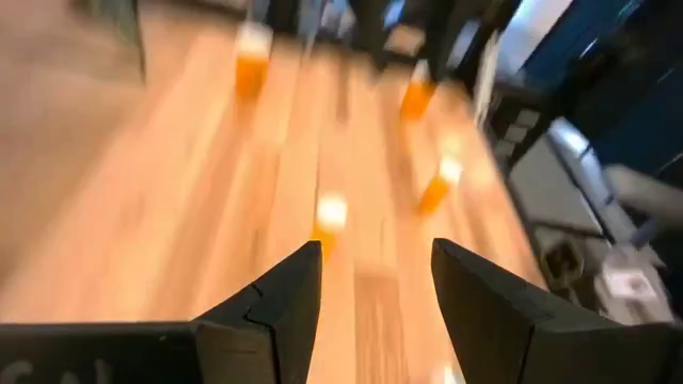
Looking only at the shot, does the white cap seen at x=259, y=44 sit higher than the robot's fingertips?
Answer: Yes.
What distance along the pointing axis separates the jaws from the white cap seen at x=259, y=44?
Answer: Looks like 16in.
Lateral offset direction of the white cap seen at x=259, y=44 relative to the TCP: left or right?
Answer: Going by the photo, left.
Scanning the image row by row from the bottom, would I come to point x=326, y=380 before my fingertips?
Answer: Yes.
